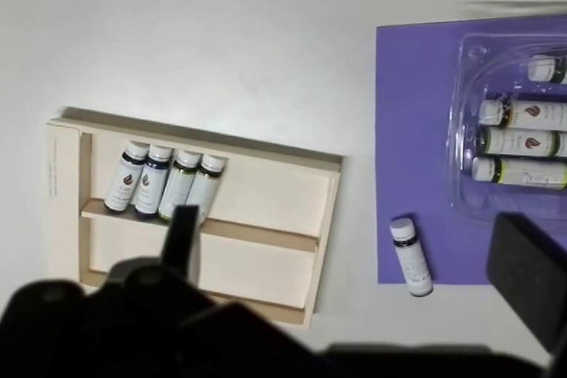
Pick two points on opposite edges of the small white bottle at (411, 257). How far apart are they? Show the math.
True size ≈ 8.2 cm
Edges: (399, 218), (423, 296)
Apparent size = √((423 − 399)² + (296 − 218)²) = 82 px
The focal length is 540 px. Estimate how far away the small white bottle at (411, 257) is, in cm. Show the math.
Depth = focal length × true size / apparent size = 540 × 8.2 / 82 = 54.0 cm
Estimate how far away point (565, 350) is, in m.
0.09
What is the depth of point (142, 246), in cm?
58.1
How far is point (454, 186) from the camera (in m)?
0.52
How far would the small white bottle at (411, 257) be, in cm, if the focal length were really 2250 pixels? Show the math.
Depth = focal length × true size / apparent size = 2250 × 8.2 / 82 = 225.0 cm
